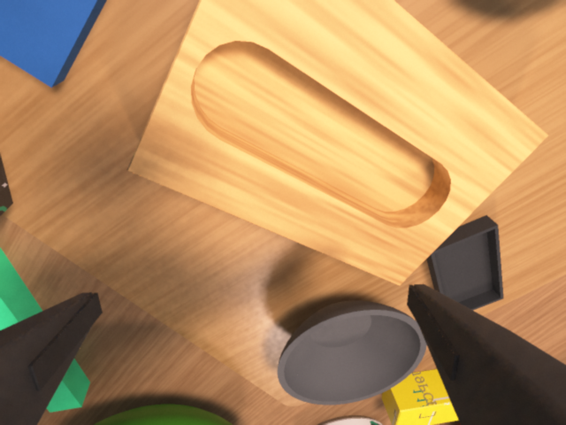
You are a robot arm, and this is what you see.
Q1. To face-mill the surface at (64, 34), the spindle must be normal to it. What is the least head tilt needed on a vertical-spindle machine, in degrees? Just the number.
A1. 0

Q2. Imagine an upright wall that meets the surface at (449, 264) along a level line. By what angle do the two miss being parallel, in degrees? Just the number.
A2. 90

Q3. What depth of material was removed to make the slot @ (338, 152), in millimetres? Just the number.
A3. 14

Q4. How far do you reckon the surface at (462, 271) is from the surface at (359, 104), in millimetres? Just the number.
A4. 145

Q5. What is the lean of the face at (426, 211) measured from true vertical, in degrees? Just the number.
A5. 0

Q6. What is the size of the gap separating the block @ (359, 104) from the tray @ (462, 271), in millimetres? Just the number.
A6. 15

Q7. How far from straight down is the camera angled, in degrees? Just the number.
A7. 34

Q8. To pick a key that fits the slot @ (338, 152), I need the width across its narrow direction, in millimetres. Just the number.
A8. 34

